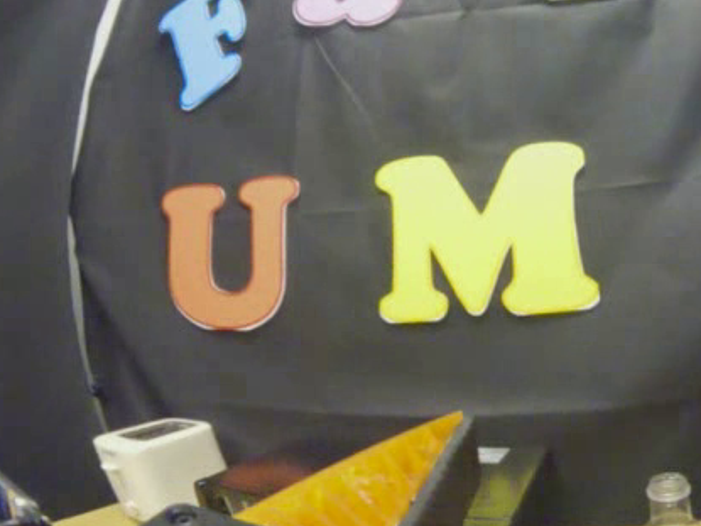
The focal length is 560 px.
[request] What's the spatial distance between point (195, 220) and point (402, 405), in inches? Leave out the unit.
[reply] 21.2
[request] In this image, is point (320, 423) over 80 inches away from the camera? (yes/no)
[reply] no
[request] I need to know: is point (614, 378) nearer the camera than point (510, 136) is? (yes/no)
[reply] yes
[request] Hey, which is nearer the camera, point (402, 405) or point (190, 181)?
[reply] point (402, 405)
[request] How far away does point (450, 202) sit from the point where this was shot, in inches? Leave out the unit.
[reply] 33.8
[request] Point (614, 378) from point (190, 181), distance, in inches? Leave out the unit.
[reply] 33.9
[request] Between point (320, 423) and point (510, 136), what's the distance, in inches? Leave out the unit.
[reply] 25.3
[request] Compute the depth of point (195, 220) in camera coordinates. In inches, please. Leave out the unit.
[reply] 40.6
